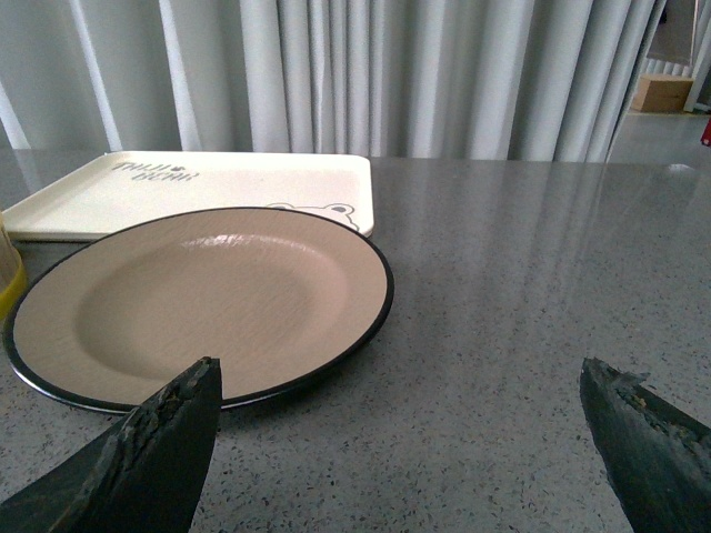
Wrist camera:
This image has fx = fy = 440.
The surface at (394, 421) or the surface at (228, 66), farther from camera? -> the surface at (228, 66)
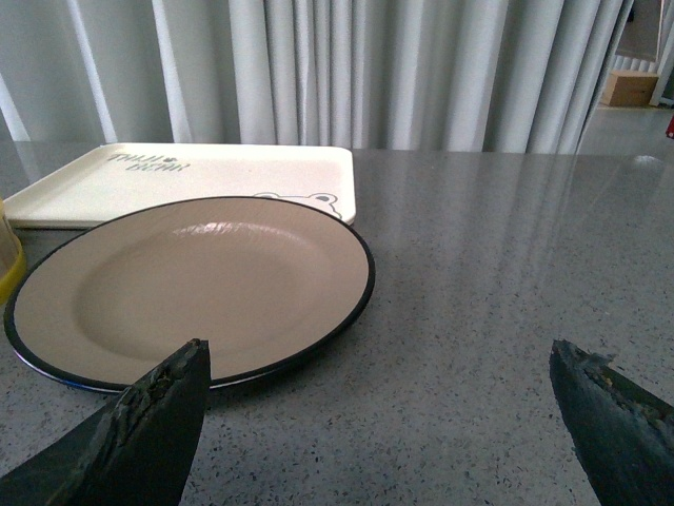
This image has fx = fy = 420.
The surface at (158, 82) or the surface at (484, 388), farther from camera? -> the surface at (158, 82)
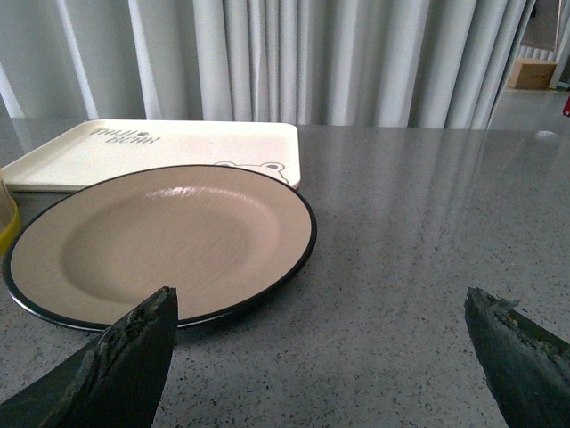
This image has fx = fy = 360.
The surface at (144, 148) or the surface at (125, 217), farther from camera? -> the surface at (144, 148)
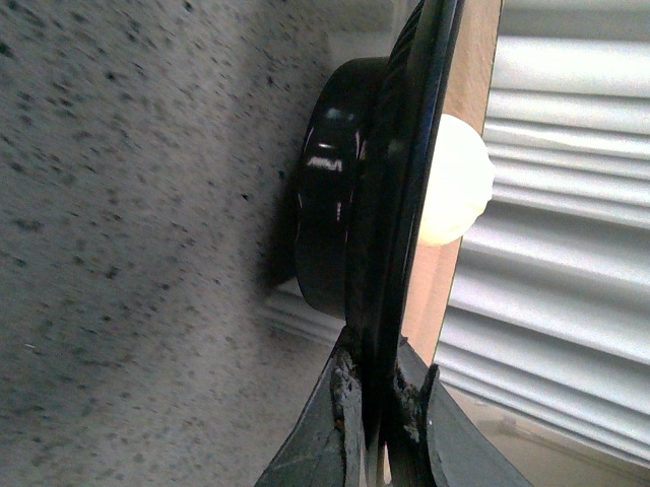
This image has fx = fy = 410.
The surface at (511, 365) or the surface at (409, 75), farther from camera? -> the surface at (511, 365)
